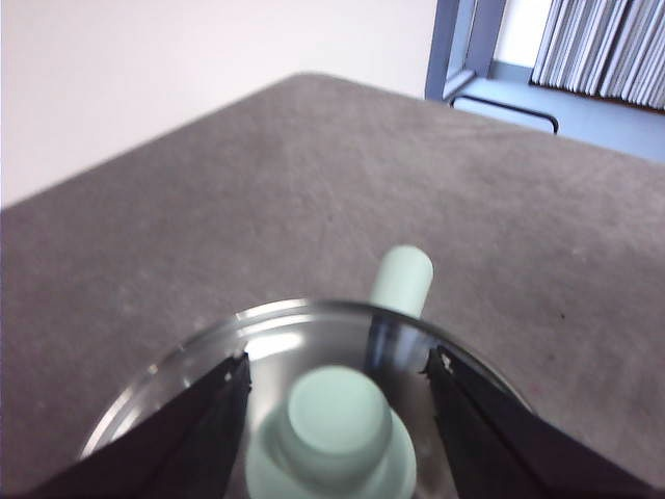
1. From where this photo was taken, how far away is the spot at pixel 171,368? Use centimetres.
About 18.4 centimetres.
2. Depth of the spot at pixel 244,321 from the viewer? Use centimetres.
Approximately 20.7 centimetres.
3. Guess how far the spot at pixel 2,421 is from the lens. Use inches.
12.3 inches or so.
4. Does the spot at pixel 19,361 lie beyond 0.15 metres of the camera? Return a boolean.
True
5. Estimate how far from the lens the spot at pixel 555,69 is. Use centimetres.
305.8 centimetres, roughly.
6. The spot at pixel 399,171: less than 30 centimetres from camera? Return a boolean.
False
